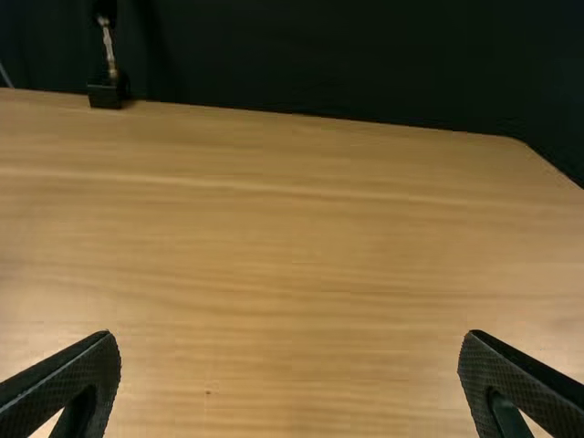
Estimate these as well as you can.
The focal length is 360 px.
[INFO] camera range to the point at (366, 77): 646 millimeters
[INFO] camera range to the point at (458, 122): 691 millimeters
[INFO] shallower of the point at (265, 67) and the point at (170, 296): the point at (170, 296)
